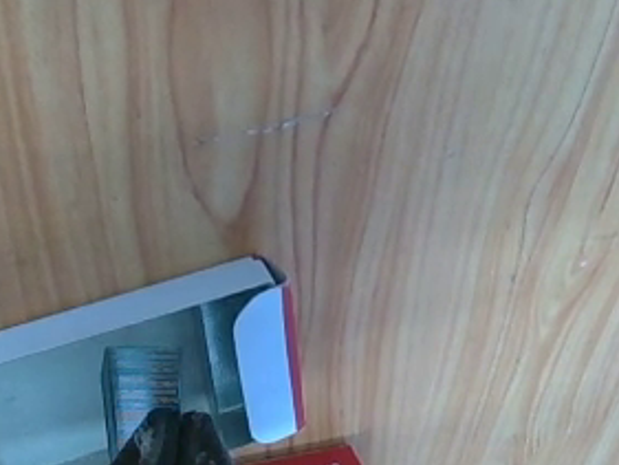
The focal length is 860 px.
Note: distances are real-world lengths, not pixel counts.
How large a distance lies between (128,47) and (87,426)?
6.9 cm

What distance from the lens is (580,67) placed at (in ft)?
0.496

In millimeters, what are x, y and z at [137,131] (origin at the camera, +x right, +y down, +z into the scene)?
(-25, -15, 126)

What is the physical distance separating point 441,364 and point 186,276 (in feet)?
0.217

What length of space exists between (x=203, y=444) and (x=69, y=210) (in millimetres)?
41

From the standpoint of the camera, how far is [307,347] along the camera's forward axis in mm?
166

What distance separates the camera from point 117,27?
117 mm

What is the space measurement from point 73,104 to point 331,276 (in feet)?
0.192

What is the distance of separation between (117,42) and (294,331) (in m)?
0.060

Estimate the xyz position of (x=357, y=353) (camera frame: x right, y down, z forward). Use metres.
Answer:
(0.009, 0.024, 0.172)

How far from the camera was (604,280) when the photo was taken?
0.615ft

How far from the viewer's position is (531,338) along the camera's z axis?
7.46 inches

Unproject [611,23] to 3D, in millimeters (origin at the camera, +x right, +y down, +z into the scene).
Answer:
(48, -33, 149)

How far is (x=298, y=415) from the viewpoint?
0.161 meters

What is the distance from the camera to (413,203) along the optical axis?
0.155 meters

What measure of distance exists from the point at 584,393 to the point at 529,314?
39 mm

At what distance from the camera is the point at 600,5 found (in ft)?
0.478

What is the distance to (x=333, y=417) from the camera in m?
0.181
